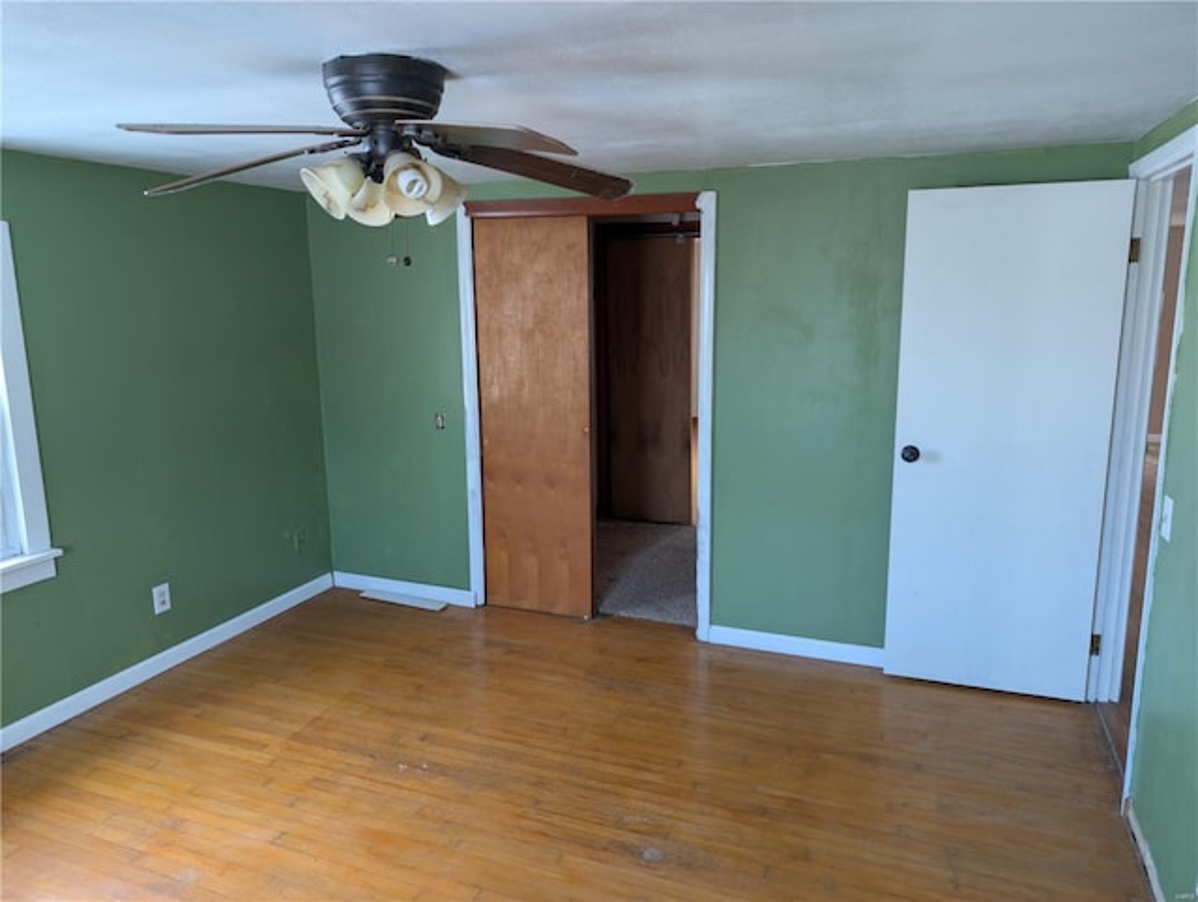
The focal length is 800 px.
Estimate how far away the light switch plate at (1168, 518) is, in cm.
222.1
